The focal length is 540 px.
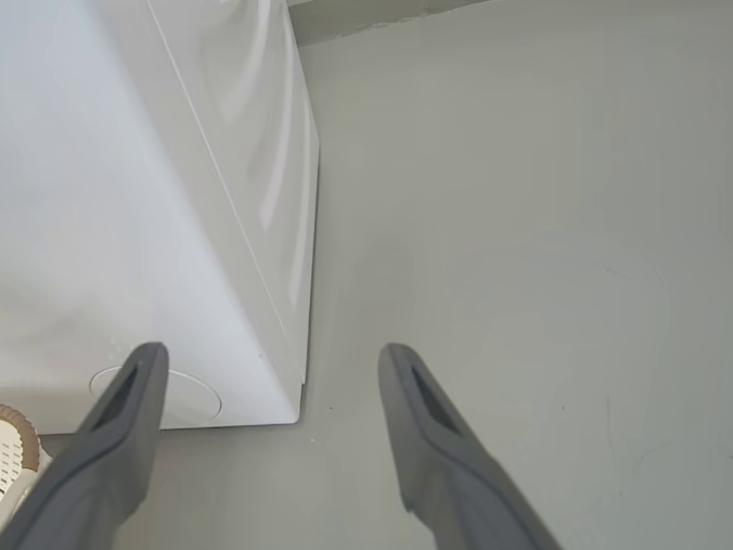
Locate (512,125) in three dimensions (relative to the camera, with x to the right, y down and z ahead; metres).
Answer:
(0.165, -0.175, 0.664)

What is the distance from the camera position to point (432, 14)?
86.0cm

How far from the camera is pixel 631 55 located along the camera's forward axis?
27.77 inches

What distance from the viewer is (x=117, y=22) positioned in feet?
0.678

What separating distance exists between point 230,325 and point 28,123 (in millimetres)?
175

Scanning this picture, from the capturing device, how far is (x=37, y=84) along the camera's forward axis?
0.201m

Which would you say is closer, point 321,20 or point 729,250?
point 729,250

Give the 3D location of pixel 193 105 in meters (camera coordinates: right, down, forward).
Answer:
(-0.094, -0.093, 0.275)

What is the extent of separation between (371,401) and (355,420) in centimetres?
2.2

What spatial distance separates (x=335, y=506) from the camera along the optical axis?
41.6cm

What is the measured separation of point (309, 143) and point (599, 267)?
0.324 metres

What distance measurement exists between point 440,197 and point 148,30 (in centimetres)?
41.8

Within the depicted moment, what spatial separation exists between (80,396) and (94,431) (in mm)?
397

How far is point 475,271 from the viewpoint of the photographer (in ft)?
1.768

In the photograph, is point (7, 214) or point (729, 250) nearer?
point (7, 214)

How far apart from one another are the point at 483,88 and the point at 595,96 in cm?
12.8

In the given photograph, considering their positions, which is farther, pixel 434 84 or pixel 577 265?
pixel 434 84

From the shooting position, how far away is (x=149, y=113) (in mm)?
230

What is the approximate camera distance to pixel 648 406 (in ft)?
1.435

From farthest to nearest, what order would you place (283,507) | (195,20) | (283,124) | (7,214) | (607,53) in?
1. (607,53)
2. (283,124)
3. (283,507)
4. (195,20)
5. (7,214)

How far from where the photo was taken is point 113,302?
315mm

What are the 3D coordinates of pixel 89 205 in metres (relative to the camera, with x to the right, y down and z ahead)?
(-0.144, -0.036, 0.254)

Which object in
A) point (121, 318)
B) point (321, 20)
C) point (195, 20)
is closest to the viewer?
point (195, 20)
